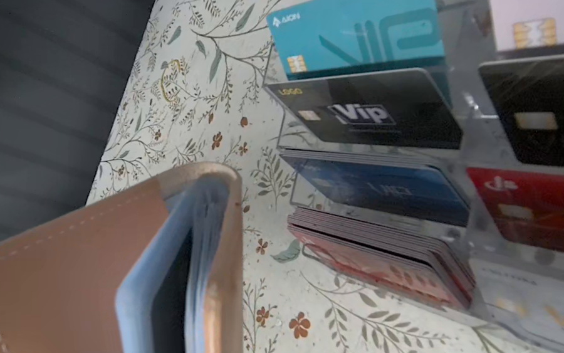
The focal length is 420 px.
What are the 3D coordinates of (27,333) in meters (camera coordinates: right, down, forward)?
(-0.064, 0.037, 0.096)

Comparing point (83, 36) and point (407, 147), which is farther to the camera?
point (83, 36)

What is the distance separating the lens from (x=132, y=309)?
7.2cm

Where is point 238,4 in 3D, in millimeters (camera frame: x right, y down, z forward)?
(-51, -173, 463)

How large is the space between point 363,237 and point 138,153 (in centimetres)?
40.2

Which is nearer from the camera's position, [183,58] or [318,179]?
[318,179]

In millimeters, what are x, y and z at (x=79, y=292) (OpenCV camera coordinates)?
(-55, 29, 105)

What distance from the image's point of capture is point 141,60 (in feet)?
2.001

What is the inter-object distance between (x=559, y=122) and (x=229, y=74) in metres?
0.328

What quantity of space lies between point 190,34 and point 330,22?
0.371 metres

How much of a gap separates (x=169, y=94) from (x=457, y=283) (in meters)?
0.417

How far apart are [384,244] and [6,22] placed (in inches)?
23.86

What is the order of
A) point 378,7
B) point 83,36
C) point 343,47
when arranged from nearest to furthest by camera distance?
point 378,7 → point 343,47 → point 83,36

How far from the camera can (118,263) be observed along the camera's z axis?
0.112 meters

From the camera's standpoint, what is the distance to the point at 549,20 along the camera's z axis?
0.474ft

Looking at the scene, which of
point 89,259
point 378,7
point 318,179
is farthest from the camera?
point 318,179

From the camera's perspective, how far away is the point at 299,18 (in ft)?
0.683

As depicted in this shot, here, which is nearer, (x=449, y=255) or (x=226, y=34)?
(x=449, y=255)

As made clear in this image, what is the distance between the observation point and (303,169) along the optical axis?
0.789 ft

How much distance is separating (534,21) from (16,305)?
16.8 cm

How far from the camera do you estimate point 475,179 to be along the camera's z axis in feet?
0.550

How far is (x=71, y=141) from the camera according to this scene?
0.636m

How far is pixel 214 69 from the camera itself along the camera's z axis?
18.10 inches
